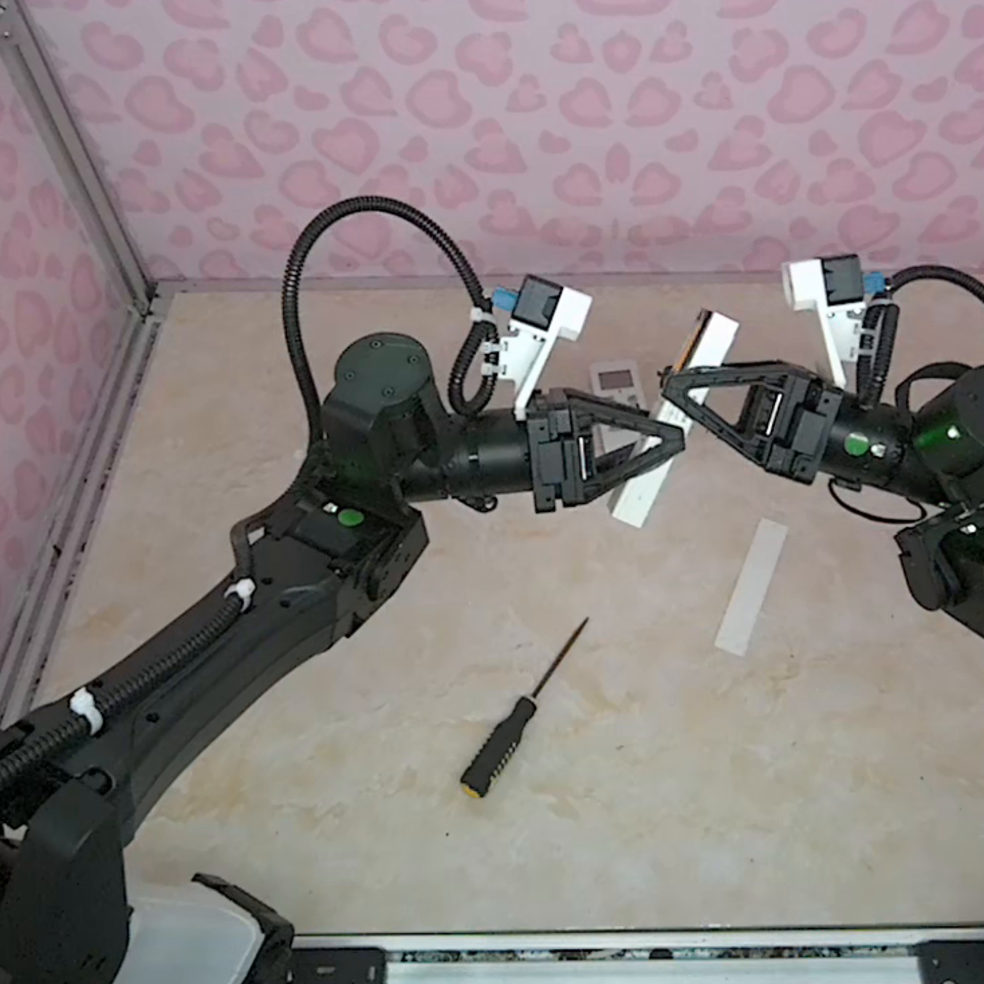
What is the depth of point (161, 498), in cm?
103.9
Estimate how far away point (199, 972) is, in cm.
59.3
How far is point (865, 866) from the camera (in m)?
0.81
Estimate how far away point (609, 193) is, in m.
1.17
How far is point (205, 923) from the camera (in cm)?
58.7
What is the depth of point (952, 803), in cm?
84.9
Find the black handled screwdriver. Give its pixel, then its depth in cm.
(500, 748), 85.4 cm
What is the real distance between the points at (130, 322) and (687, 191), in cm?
70.2
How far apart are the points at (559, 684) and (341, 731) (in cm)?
19.7
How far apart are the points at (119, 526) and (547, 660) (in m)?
0.46
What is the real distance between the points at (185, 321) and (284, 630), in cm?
76.2
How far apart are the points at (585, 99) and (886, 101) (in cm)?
32.6
